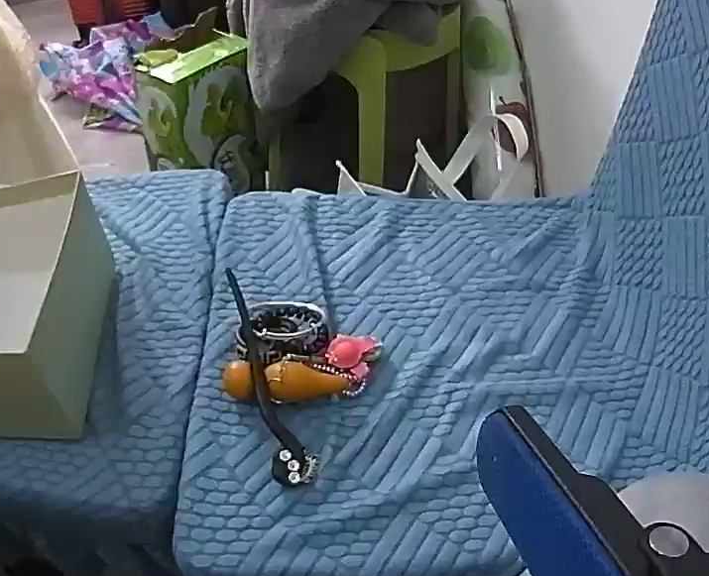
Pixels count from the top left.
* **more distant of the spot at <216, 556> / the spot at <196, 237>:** The spot at <196, 237>
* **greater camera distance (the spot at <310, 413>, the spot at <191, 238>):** The spot at <191, 238>
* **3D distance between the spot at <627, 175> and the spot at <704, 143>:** 10.7 centimetres
